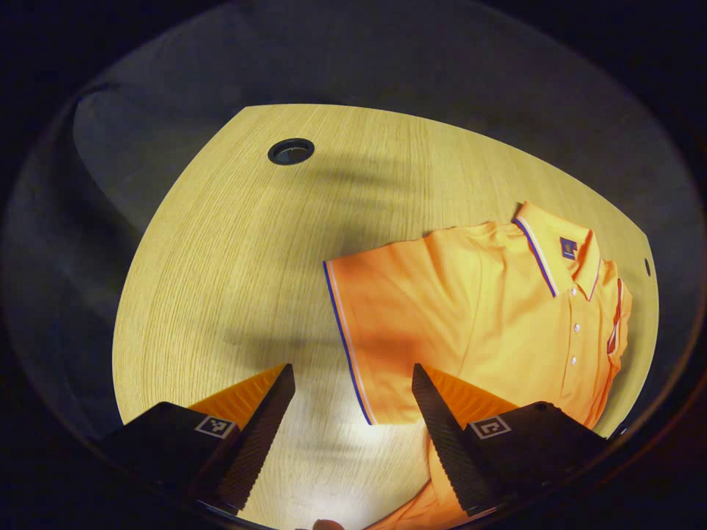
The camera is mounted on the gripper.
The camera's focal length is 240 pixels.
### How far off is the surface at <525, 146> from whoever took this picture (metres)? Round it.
0.26 metres

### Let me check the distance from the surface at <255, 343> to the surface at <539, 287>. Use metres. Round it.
0.27 metres

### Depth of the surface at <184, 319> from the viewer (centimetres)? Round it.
16 centimetres

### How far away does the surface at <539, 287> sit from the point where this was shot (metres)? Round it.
0.18 metres

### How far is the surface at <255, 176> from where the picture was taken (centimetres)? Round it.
21 centimetres

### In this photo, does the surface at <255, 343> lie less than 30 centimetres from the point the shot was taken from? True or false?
true

